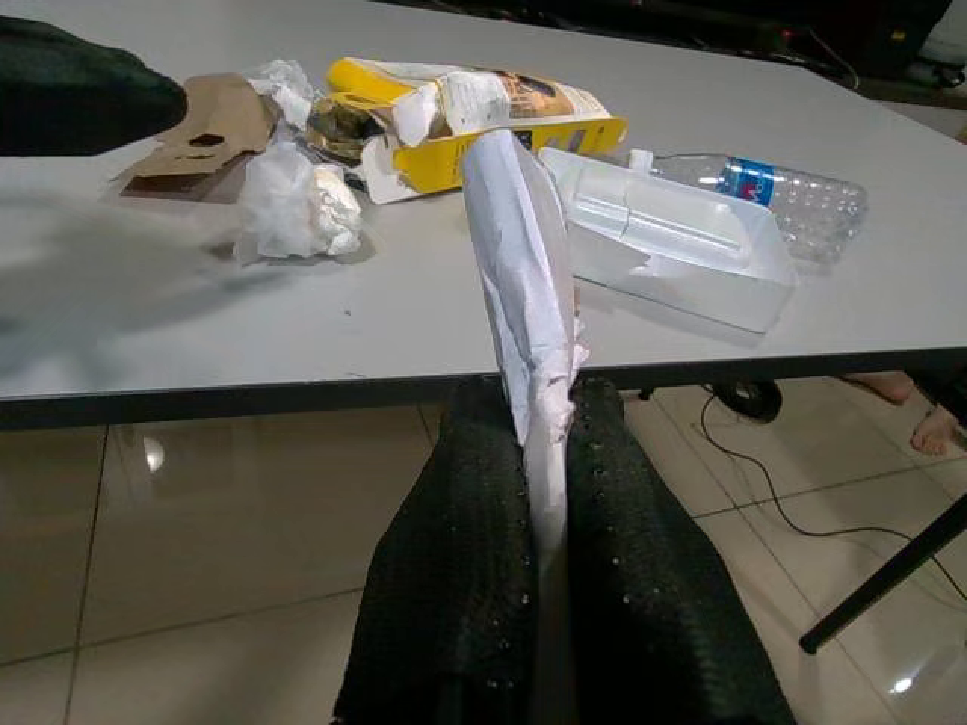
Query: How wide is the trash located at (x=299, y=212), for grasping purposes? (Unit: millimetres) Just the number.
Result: 48
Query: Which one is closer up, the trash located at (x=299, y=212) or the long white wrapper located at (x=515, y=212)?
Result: long white wrapper
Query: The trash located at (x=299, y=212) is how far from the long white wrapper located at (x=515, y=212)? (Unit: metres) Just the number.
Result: 0.200
